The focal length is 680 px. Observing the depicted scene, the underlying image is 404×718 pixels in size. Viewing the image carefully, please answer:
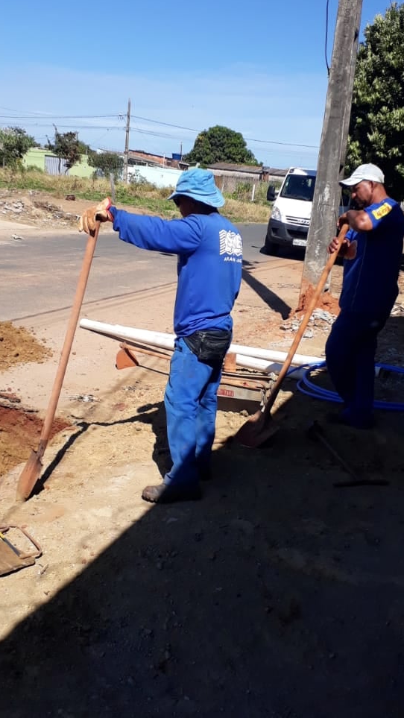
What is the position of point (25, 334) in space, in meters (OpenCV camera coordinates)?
(-1.98, -0.28, 7.70)

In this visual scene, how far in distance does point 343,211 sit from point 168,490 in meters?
11.2

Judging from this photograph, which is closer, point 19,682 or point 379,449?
point 19,682

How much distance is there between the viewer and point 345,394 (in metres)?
5.24

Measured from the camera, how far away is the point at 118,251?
1720 cm

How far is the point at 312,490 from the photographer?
4.21m

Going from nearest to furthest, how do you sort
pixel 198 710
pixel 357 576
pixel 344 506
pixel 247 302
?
1. pixel 198 710
2. pixel 357 576
3. pixel 344 506
4. pixel 247 302

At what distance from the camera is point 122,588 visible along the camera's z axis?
10.8ft

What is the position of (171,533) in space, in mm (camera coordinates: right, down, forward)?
(-166, 938, 3728)

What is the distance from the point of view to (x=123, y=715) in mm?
2596

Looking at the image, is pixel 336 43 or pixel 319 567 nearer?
pixel 319 567

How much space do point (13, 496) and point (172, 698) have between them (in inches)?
77.2

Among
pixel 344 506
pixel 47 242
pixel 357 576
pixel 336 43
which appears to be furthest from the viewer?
pixel 47 242

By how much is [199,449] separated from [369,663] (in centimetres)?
172

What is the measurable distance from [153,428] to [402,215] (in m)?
2.44

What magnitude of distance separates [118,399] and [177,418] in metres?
2.19

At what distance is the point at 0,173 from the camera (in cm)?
3614

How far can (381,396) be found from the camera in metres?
6.17

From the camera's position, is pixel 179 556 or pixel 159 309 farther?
pixel 159 309

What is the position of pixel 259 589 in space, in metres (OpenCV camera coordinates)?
(0.27, 1.09, 3.28)

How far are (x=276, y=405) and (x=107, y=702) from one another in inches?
134

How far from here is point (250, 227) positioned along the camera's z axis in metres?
29.2

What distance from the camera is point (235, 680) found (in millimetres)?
2767
